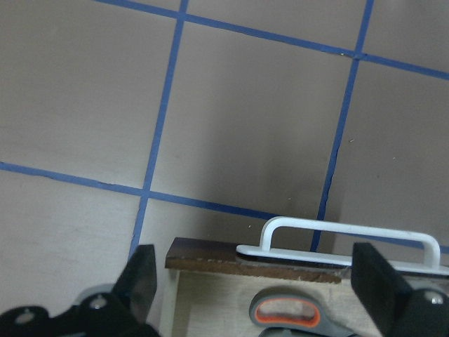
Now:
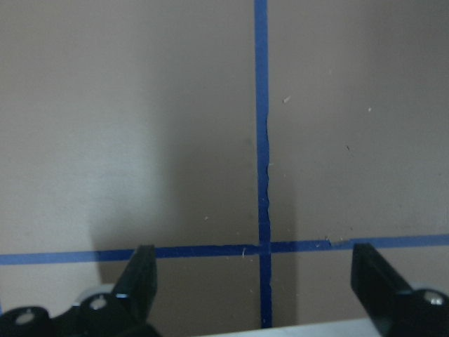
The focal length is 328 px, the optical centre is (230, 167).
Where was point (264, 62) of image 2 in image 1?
[343, 118]
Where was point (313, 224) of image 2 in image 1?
[349, 218]
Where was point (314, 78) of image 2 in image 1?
[367, 135]
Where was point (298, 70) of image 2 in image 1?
[360, 128]
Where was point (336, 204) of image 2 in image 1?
[364, 209]
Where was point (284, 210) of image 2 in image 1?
[334, 205]
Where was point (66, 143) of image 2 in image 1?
[220, 134]
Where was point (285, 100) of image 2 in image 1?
[349, 142]
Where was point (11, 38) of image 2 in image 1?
[208, 69]
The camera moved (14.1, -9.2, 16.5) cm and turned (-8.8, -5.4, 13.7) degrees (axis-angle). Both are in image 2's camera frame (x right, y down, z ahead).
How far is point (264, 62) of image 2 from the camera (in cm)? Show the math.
Match in image 1: (343, 118)
Lens distortion: small
With the camera's turn undone = (343, 118) rotated by (8.8, 5.4, -13.7) degrees = (362, 31)
Shift in x = 362 − 264 = 98 px
Pixels from centre = 362 − 230 = 132 px
Depth = (focal length × move right − pixels from centre × move ahead) ÷ shift = (328 × 14.1 − 132 × 16.5) ÷ 98 = (4624.8 − 2178) ÷ 98 = 2446.8 ÷ 98 = 25.0 cm
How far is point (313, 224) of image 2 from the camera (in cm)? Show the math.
Match in image 1: (349, 218)
Lens distortion: small
With the camera's turn undone = (349, 218) rotated by (8.8, 5.4, -13.7) degrees = (387, 134)
Shift in y = 134 − 224 = -90 px
Pixels from centre = 134 − 167 = -33 px
Depth = (focal length × move down − pixels from centre × move ahead) ÷ shift = (328 × (-9.2) − (-33) × 16.5) ÷ (-90) = (-3017.6 − (-544.5)) ÷ (-90) = -2473.1 ÷ (-90) = 27.5 cm
